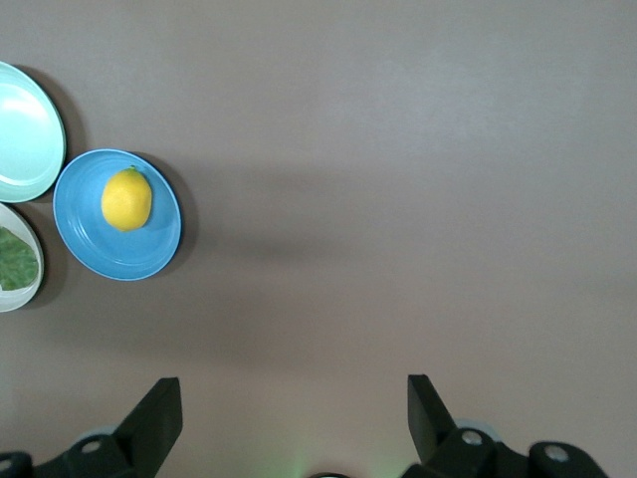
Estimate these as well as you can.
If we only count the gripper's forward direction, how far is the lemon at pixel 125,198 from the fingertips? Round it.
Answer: In the pointing direction, the distance still to close between the jaws and the lemon at pixel 125,198 is 37 centimeters.
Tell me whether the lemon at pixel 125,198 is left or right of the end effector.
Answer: The lateral correction needed for the lemon at pixel 125,198 is to the left.
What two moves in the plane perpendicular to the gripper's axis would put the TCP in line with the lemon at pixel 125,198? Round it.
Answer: The in-plane displacement from the gripper axis to the lemon at pixel 125,198 amounts to 25 centimeters to the left and 7 centimeters up.
